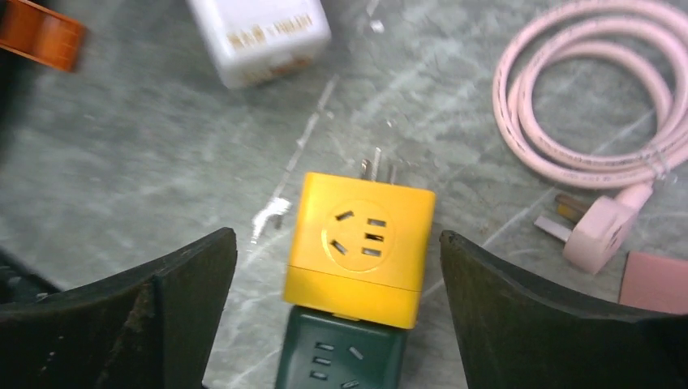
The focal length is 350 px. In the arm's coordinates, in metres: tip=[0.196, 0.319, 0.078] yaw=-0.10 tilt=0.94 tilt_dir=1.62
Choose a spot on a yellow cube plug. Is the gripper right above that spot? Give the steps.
Yellow cube plug: at (361, 252)
Where the gripper would land: (338, 236)
Offset right in the picture ≈ 0.010 m
Offset up in the picture ≈ -0.007 m
Picture right, in the arm's axes = (cos(yaw), sin(yaw)) = (cos(-0.10), sin(-0.10)) = (0.995, -0.100)
Picture up, in the arm's axes = (-sin(yaw), cos(yaw)) = (0.100, 0.995)
Move = offset right × picture right + offset up × picture up = 0.010 × (0.995, -0.100) + (-0.007) × (0.100, 0.995) = (0.009, -0.008) m
New position = tip + move = (0.196, 0.319) + (0.009, -0.008) = (0.205, 0.311) m
Length of the move = √(0.009² + (-0.008)²) = 0.012 m
Lined up (within 0.02 m)? 0.012 < 0.02, so yes
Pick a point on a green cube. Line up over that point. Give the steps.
Green cube: at (341, 356)
Where the gripper would land: (338, 236)
Offset right in the picture ≈ 0.000 m
Offset up in the picture ≈ -0.053 m
Picture right, in the arm's axes = (cos(yaw), sin(yaw)) = (cos(-0.10), sin(-0.10)) = (0.995, -0.100)
Picture up, in the arm's axes = (-sin(yaw), cos(yaw)) = (0.100, 0.995)
Move = offset right × picture right + offset up × picture up = 0.000 × (0.995, -0.100) + (-0.053) × (0.100, 0.995) = (-0.005, -0.053) m
New position = tip + move = (0.196, 0.319) + (-0.005, -0.053) = (0.191, 0.266) m
Length of the move = √((-0.005)² + (-0.053)²) = 0.053 m
Lined up already (within 0.02 m)? 0.053 ≥ 0.02, so no
